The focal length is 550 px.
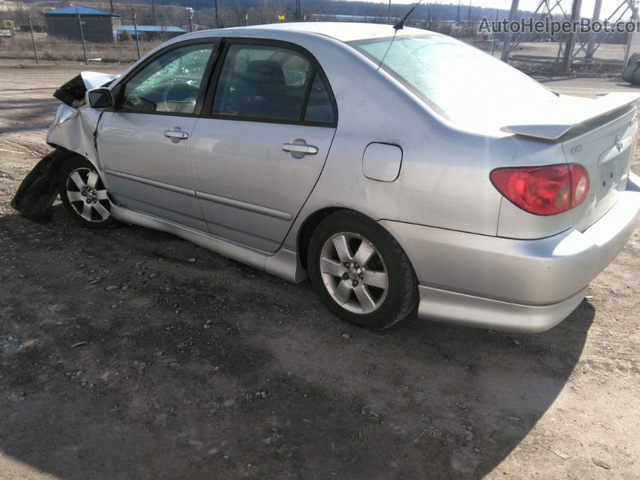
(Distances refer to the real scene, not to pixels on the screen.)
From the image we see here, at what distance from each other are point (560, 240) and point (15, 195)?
4.91 meters

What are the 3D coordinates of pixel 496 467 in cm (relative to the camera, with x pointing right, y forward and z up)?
(77, 235, -99)

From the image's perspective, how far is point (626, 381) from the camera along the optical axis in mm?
2890

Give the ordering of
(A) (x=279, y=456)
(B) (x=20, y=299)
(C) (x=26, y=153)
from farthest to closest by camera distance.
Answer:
(C) (x=26, y=153), (B) (x=20, y=299), (A) (x=279, y=456)

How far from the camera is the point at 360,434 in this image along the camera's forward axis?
2.54m

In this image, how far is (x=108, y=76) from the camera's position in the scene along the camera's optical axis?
5.28 m

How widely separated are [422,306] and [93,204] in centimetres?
321

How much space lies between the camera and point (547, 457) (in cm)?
239

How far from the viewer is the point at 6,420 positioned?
2629 mm

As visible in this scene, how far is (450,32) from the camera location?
118ft

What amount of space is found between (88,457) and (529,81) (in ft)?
11.3

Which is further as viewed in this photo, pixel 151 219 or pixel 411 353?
pixel 151 219

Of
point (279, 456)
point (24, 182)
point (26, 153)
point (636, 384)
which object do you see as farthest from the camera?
point (26, 153)

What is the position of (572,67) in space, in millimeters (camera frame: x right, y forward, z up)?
(11978, 25845, 8174)

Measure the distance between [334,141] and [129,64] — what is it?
73.3 ft

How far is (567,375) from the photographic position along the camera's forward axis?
296cm

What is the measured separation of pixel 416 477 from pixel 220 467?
0.84 meters

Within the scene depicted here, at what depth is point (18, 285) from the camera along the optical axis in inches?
155

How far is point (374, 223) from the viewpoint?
9.84 ft

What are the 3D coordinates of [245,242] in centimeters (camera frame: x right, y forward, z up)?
(-52, 379, -1)

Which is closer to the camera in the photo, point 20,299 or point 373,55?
point 373,55

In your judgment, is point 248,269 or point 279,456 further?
point 248,269

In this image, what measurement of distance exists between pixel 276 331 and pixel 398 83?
5.35 ft
